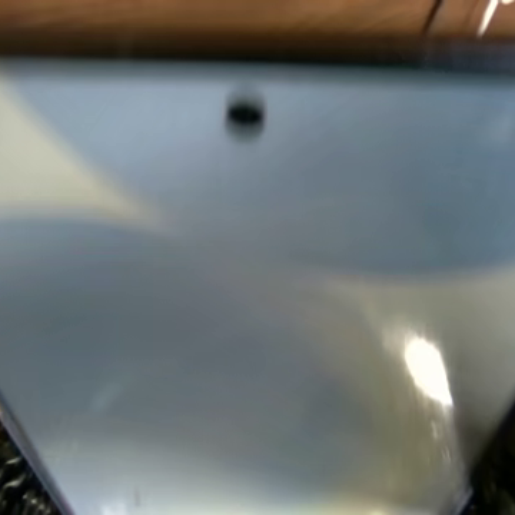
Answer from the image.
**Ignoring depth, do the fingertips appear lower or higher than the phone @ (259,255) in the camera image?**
lower

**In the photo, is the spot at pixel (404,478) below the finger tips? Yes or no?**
yes

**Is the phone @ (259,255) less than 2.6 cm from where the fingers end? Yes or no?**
no

